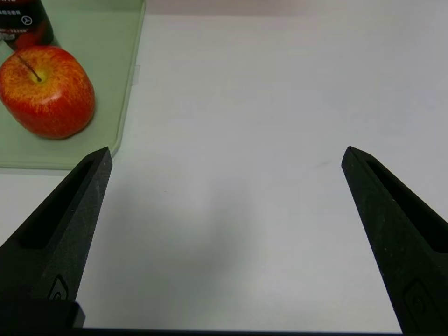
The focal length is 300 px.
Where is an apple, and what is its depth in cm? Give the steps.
Pixel: (45, 87)
Opposite edges: (14, 118), (80, 65)
Apparent span = sqrt((80 - 14)**2 + (118 - 65)**2) = 85 px
Physical span ~ 7.1 cm
Distance = focal length * physical span / apparent span = 300 * 7.1 / 85 = 25.1 cm
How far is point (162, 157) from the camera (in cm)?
29.7
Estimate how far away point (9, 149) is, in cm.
30.0
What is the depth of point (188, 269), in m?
0.253
